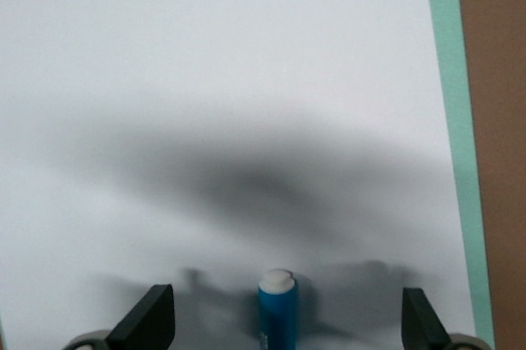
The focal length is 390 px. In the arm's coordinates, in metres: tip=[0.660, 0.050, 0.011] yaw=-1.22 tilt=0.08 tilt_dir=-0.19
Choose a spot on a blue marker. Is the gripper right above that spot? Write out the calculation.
Blue marker: pixel (278, 335)
Spot straight below the gripper: (291, 292)
Error right in the picture ≈ -0.007 m
Error up in the picture ≈ -0.018 m
Picture right, in the arm's axes = (cos(yaw), sin(yaw)) = (cos(-1.22), sin(-1.22)) = (0.344, -0.939)
Picture up, in the arm's axes = (-sin(yaw), cos(yaw)) = (0.939, 0.344)
Move = error right × picture right + error up × picture up = -0.007 × (0.344, -0.939) + (-0.018) × (0.939, 0.344) = (-0.019, 0.000) m
New position = tip + move = (0.660, 0.050) + (-0.019, 0.000) = (0.641, 0.050) m
Distance to move = √((-0.019)² + 0.000²) = 0.019 m
Lined up (within 0.02 m)? 0.019 < 0.02, so yes
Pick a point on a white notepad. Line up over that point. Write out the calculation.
White notepad: pixel (243, 114)
Spot straight below the gripper: (291, 292)
Error right in the picture ≈ -0.020 m
Error up in the picture ≈ 0.077 m
Picture right, in the arm's axes = (cos(yaw), sin(yaw)) = (cos(-1.22), sin(-1.22)) = (0.344, -0.939)
Picture up, in the arm's axes = (-sin(yaw), cos(yaw)) = (0.939, 0.344)
Move = error right × picture right + error up × picture up = -0.020 × (0.344, -0.939) + 0.077 × (0.939, 0.344) = (0.065, 0.045) m
New position = tip + move = (0.660, 0.050) + (0.065, 0.045) = (0.725, 0.095) m
Distance to move = √(0.065² + 0.045²) = 0.079 m
Lined up already (within 0.02 m)? 0.079 ≥ 0.02, so no
